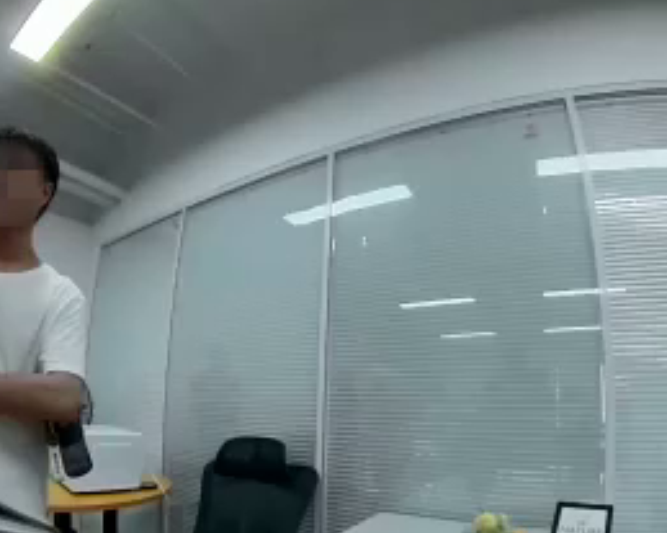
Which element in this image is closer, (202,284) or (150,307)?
(202,284)

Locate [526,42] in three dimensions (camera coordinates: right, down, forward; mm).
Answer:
(909, -1134, 1744)

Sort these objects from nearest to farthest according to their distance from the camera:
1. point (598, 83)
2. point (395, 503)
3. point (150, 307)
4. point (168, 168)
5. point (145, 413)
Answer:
1. point (395, 503)
2. point (598, 83)
3. point (145, 413)
4. point (150, 307)
5. point (168, 168)

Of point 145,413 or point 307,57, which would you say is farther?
point 307,57

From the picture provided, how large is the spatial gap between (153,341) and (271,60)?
207.5 centimetres

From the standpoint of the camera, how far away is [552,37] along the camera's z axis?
1.686 meters

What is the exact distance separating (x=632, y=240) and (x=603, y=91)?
69.2 centimetres

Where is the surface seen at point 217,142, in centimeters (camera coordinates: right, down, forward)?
(-78.6, -86.4, 267.6)

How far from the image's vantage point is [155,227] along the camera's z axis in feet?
9.051

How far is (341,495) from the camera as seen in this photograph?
54.98 inches

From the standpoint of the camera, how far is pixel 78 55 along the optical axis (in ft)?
9.360

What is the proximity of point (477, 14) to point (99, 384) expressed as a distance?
3411 mm

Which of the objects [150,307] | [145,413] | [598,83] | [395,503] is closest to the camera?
[395,503]

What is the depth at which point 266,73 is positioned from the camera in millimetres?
2686

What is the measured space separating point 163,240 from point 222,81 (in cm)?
133.0

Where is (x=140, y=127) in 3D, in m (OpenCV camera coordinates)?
(-1.785, -1.358, 3.517)

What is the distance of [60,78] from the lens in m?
2.851

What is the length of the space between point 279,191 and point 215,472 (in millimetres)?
1474

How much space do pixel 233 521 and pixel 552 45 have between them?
2573 millimetres

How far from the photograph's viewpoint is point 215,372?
197.3 cm

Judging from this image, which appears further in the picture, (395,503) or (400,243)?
(400,243)

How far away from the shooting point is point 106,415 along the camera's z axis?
243.2cm

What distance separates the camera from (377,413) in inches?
57.12
